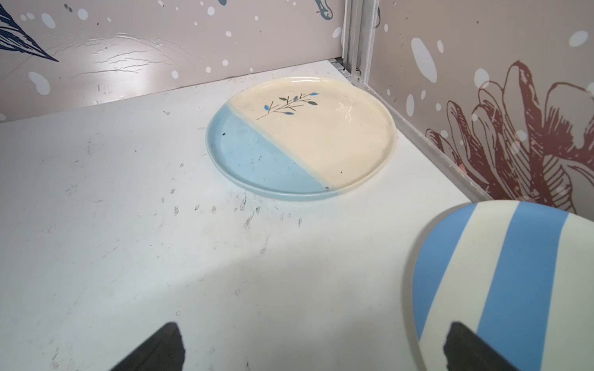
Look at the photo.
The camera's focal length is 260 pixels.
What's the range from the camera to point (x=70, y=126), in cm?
It's 33.4 centimetres away.
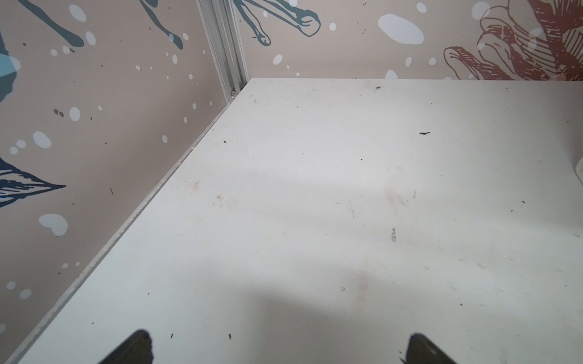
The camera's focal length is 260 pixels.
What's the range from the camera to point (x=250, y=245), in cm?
It's 21.8 centimetres away.
